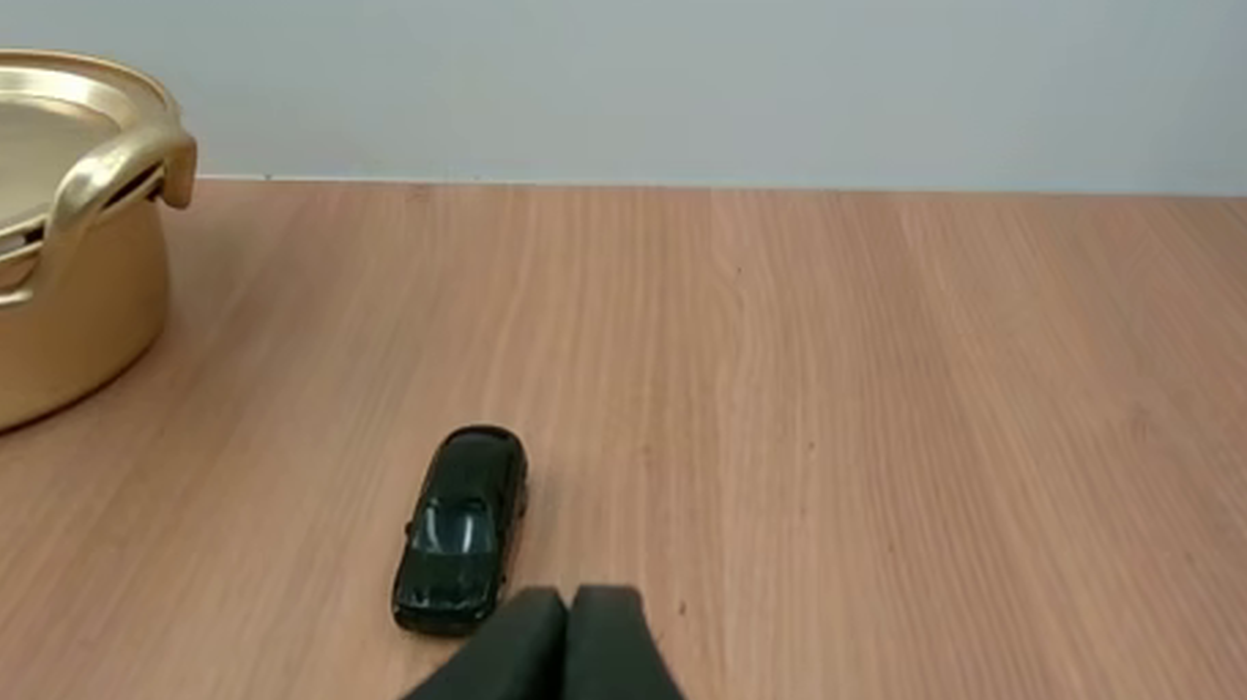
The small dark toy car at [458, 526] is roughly 28 mm across.
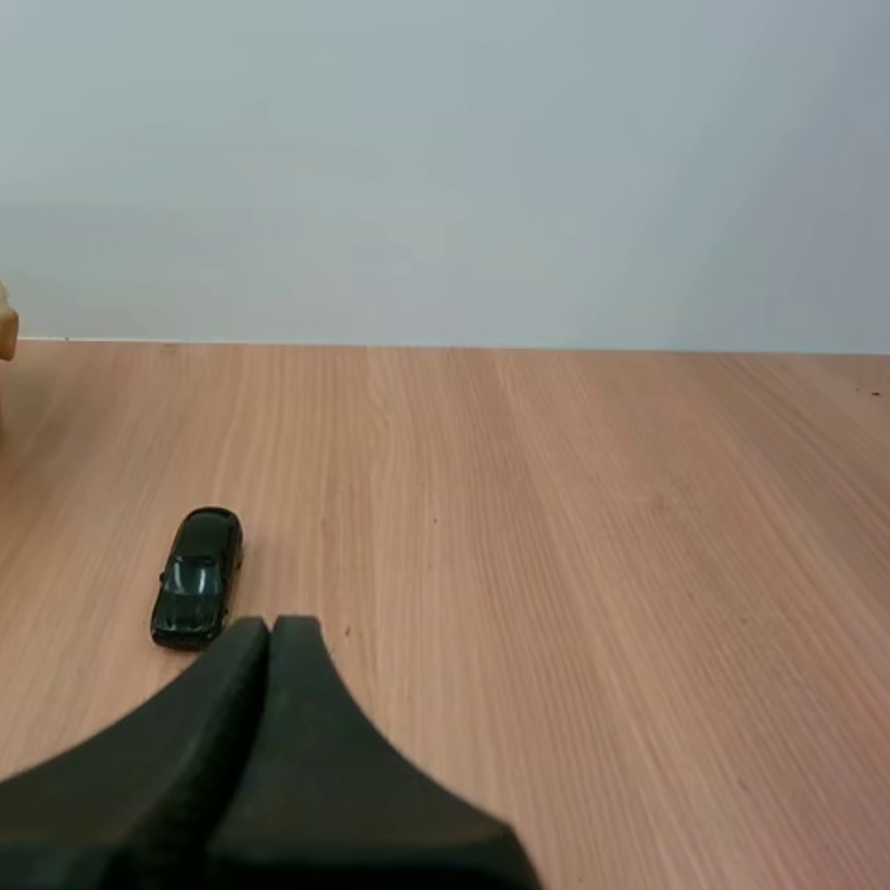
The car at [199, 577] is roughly 28 mm across.
